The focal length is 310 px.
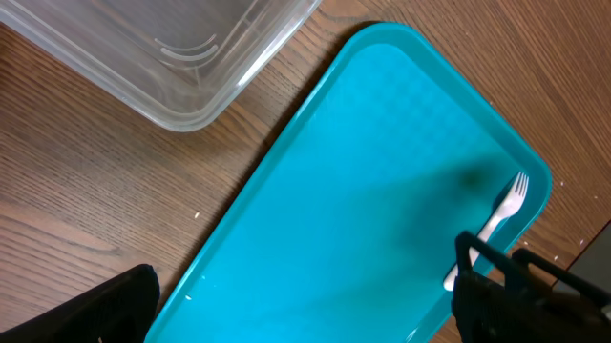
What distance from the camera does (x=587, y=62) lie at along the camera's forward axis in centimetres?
31.9

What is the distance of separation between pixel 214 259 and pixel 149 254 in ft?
0.185

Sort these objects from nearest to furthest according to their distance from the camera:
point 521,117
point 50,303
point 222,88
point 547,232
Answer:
point 222,88 < point 50,303 < point 521,117 < point 547,232

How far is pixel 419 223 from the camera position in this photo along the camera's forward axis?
33.4cm

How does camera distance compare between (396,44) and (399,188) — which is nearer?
(396,44)

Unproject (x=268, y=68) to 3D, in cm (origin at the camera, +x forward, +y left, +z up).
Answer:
(24.6, 3.0, 8.3)

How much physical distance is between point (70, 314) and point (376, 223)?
286mm

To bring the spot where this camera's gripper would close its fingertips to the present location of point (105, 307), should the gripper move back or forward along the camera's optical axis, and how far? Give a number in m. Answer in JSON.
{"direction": "back", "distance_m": 0.024}

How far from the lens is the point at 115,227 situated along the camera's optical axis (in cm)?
25.9

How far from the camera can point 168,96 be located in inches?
9.24

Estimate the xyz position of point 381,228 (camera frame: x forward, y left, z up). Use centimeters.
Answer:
(32.3, -7.8, -5.8)

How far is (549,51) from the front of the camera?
11.96 inches

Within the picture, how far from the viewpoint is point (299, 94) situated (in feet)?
0.848

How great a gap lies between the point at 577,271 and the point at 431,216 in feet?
0.875

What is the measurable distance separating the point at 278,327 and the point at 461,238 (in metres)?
0.210

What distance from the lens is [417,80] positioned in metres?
0.276

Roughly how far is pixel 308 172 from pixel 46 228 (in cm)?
21.8

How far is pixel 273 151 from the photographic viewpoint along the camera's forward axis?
25.8 cm

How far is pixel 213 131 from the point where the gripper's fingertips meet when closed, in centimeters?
18.6

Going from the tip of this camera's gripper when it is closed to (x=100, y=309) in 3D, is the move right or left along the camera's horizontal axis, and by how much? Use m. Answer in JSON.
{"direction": "left", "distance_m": 0.046}

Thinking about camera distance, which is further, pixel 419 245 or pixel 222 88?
pixel 419 245

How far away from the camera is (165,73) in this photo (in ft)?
0.752

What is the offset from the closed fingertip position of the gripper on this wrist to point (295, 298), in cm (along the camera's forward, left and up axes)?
(23.2, 1.1, -10.0)

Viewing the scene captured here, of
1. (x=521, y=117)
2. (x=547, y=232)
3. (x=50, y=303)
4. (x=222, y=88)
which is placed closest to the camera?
(x=222, y=88)

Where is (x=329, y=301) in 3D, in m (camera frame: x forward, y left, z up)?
(0.341, -0.026, -0.142)

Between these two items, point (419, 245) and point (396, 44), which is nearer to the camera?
point (396, 44)

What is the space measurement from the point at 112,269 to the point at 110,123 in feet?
0.428
